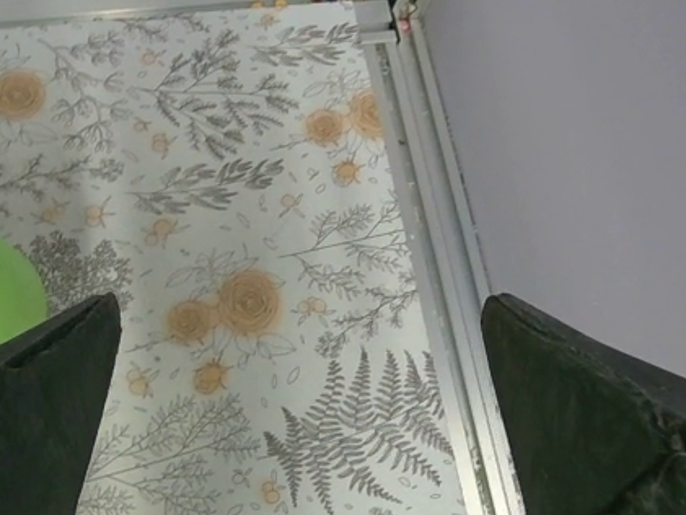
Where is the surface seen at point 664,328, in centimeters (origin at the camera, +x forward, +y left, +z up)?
(33.6, -16.4, -3.6)

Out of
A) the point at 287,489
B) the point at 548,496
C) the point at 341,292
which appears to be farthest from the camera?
the point at 341,292

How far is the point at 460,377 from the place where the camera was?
476mm

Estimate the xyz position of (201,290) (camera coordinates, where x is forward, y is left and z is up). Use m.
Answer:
(0.426, 0.095, -0.022)

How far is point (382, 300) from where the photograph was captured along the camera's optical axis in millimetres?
449

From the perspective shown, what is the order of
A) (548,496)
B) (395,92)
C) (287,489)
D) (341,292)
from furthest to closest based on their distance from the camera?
(395,92)
(341,292)
(287,489)
(548,496)

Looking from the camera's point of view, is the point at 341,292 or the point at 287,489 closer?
the point at 287,489

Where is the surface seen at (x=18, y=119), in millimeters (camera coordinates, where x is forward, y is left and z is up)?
(428, 227, 96)

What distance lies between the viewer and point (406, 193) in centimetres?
48.4

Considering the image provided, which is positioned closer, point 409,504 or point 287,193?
point 409,504

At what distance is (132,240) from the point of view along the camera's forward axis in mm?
425

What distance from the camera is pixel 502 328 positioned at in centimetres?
14.0

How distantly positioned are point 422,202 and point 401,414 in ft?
0.53

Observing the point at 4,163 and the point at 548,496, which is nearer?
the point at 548,496

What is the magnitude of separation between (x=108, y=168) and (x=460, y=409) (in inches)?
11.91

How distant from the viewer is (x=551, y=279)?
431 millimetres

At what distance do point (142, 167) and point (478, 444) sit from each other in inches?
12.03

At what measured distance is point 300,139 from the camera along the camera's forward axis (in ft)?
1.52

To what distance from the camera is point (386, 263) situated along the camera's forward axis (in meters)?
0.46

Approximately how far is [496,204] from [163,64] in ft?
0.88

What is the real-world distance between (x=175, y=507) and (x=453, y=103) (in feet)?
1.21

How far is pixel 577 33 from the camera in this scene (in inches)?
14.18

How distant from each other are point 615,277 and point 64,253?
341 millimetres
